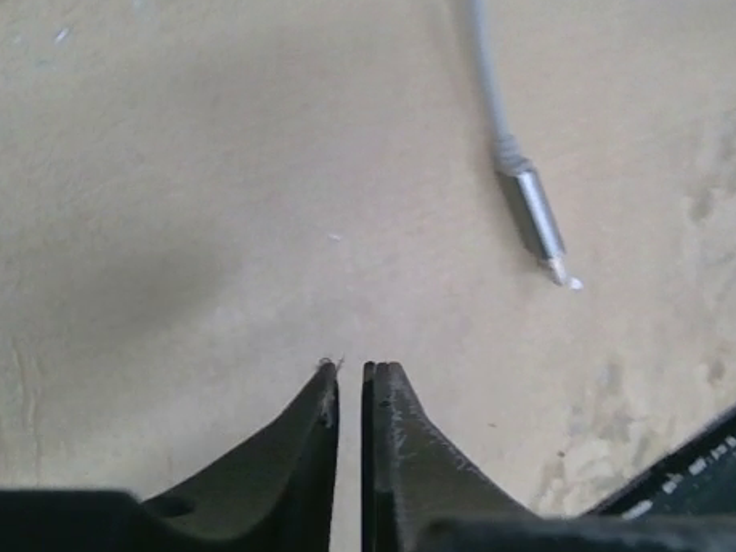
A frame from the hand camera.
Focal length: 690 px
**Question:** the depth at the spot at pixel 281,77?
**Answer:** 19.2 cm, roughly.

**Question:** the depth at the spot at pixel 550,100?
**Answer:** 24.1 cm, roughly.

**Question:** the depth at the spot at pixel 60,127?
**Answer:** 16.7 cm, roughly.

